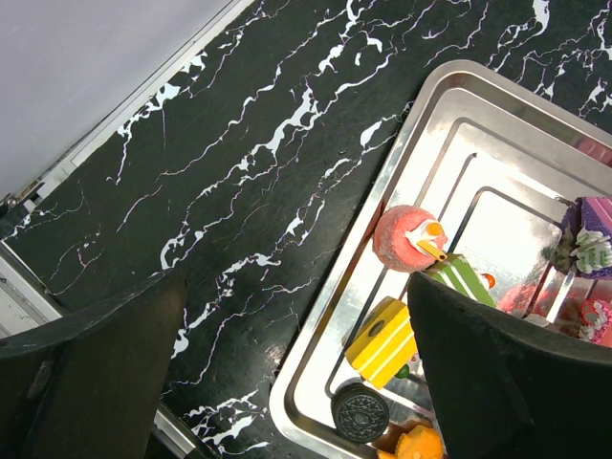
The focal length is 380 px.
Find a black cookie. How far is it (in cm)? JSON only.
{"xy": [360, 410], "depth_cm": 29.9}
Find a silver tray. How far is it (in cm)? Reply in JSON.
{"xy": [485, 155], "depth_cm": 32.1}
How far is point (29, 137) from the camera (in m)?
0.30
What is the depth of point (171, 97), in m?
0.31
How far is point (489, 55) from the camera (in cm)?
32.1
